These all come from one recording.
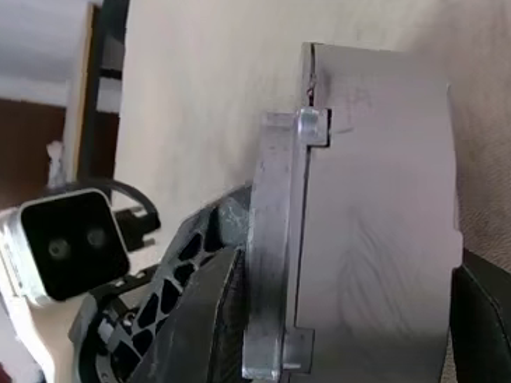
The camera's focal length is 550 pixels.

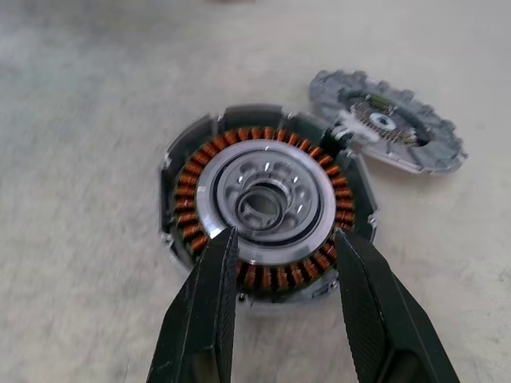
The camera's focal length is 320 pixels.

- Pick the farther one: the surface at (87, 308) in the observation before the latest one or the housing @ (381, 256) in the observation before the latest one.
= surface at (87, 308) in the observation before the latest one
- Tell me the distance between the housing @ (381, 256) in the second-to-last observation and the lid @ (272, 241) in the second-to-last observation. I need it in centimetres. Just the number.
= 1.8
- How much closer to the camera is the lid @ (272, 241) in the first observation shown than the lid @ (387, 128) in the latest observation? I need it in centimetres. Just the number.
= 8.2
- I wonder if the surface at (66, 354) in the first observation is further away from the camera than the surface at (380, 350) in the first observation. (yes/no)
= Yes
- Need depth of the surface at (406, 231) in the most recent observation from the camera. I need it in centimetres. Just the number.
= 15.8
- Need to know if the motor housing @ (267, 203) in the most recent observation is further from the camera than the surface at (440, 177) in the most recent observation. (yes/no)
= No
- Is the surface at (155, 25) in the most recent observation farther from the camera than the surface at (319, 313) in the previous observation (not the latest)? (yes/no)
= Yes
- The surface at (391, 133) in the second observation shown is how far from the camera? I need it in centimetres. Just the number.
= 17.0
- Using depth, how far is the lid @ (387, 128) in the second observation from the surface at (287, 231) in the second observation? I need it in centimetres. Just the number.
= 9.4
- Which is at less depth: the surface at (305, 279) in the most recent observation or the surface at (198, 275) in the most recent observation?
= surface at (198, 275) in the most recent observation
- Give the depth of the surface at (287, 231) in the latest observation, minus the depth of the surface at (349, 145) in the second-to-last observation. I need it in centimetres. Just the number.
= 3.6
